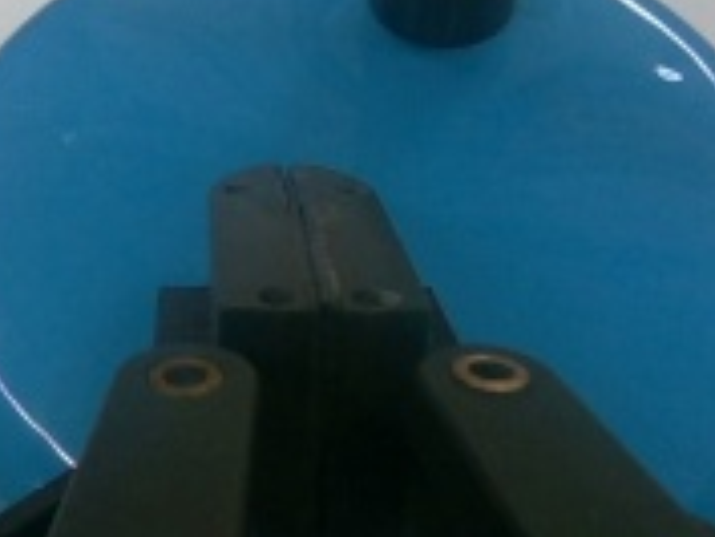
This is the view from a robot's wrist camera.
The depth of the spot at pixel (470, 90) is 6 in.
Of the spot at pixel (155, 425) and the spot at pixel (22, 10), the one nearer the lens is the spot at pixel (155, 425).
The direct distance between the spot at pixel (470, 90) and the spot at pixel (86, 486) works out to 4 in.
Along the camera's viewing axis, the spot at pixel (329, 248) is 4 in out.
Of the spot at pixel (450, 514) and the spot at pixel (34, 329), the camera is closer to the spot at pixel (450, 514).
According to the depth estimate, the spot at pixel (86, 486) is 2 in from the camera.
